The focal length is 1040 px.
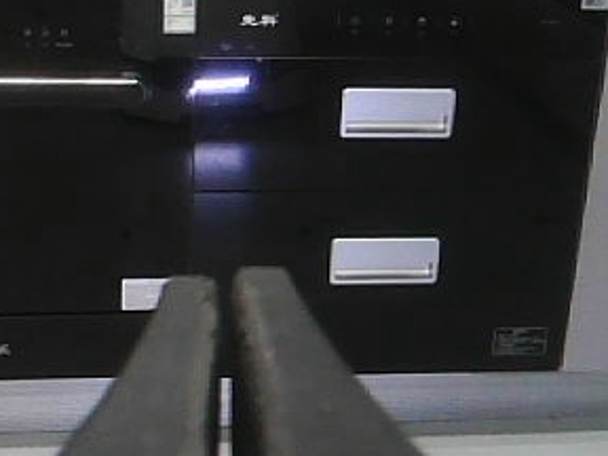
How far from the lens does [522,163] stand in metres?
1.56

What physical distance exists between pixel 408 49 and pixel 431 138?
0.462ft

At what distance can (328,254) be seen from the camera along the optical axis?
157.5cm

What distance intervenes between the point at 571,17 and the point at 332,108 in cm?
35.6

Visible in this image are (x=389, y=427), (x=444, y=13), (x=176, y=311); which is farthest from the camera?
(x=444, y=13)

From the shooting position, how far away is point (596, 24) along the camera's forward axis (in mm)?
1480

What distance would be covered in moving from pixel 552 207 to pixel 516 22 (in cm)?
29.8

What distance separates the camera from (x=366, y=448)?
0.08 meters

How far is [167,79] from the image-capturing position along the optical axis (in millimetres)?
1410

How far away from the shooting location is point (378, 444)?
0.278ft

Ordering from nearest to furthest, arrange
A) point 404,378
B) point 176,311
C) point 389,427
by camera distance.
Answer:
point 389,427, point 176,311, point 404,378

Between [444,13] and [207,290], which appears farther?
[444,13]

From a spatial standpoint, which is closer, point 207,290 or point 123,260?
point 207,290

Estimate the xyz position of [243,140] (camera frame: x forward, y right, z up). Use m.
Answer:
(1.470, -0.084, 0.123)

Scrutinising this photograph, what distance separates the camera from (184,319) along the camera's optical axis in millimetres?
105

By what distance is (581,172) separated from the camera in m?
1.58

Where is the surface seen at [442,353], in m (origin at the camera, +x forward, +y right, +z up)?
(1.687, 0.212, -0.190)

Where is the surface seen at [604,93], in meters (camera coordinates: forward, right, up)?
(1.529, 0.431, 0.195)

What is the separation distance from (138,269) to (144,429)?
4.792 ft

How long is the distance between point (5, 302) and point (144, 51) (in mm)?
426

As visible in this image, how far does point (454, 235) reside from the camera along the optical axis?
5.234 feet

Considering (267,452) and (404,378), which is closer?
(267,452)

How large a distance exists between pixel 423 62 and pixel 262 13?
0.788 feet
